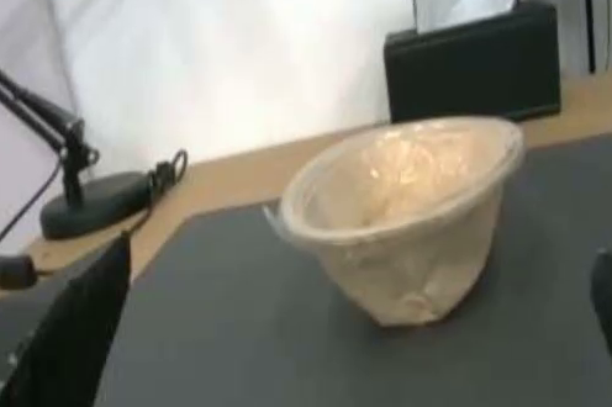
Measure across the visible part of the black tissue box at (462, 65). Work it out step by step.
True size ≈ 19.3 cm
Edge pixels: (386, 72), (557, 58)
Apparent size = √((557 - 386)² + (72 - 58)²) = 172 px
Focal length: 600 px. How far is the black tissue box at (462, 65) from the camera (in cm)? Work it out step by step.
Depth = focal length · true size / apparent size = 600 · 19.3 / 172 = 67.3 cm
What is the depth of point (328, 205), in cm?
41.6
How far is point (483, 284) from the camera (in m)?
0.40
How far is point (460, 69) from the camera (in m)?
0.69
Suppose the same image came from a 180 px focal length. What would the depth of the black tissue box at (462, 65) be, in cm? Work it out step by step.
Depth = focal length · true size / apparent size = 180 · 19.3 / 172 = 20.2 cm
